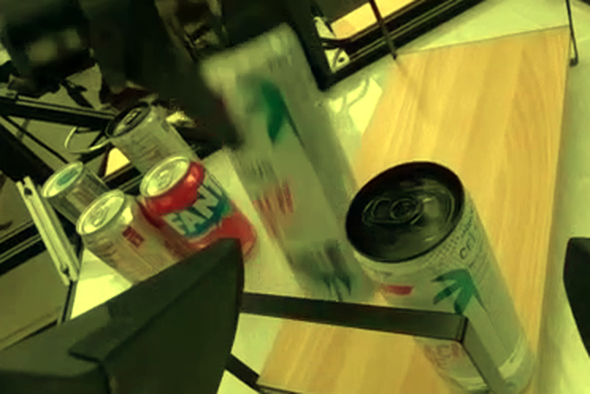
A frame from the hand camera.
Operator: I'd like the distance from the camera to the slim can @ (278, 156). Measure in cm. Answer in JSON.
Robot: {"estimate_cm": 24.1}
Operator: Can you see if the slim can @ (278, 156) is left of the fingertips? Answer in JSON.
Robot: {"estimate": true}
